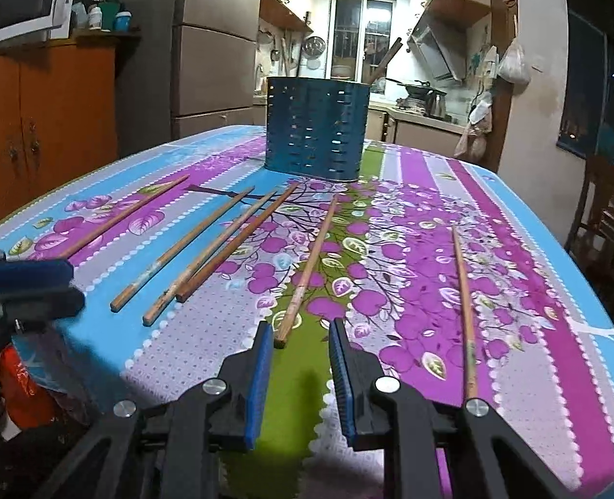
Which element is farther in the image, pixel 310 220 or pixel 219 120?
pixel 219 120

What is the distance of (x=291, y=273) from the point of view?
21.5cm

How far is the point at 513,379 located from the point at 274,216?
9.93 inches

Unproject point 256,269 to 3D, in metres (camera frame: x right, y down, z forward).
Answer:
(-0.037, 0.015, 0.216)

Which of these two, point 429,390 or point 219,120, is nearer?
point 429,390

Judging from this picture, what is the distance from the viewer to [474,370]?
0.139 metres

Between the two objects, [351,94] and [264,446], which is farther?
[351,94]

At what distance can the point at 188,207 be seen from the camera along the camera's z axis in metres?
0.303

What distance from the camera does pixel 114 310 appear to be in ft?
0.528

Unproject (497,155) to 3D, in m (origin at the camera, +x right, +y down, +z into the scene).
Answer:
(1.007, -0.503, 1.277)

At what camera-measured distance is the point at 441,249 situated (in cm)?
26.4

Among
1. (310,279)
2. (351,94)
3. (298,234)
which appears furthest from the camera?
(351,94)

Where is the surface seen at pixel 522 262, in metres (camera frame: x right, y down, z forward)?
(0.233, 0.012, 0.259)

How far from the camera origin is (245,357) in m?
0.095

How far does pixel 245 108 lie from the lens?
1.291 metres

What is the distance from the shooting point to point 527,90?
41.38 inches

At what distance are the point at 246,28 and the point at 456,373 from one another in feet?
4.819

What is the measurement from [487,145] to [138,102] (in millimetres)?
1676

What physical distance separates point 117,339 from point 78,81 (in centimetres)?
100.6

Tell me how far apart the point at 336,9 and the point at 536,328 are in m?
3.968

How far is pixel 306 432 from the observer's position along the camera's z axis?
0.369 feet

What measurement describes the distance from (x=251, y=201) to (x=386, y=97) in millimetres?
3523

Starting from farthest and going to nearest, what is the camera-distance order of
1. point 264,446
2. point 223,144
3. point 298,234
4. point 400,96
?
point 400,96, point 223,144, point 298,234, point 264,446
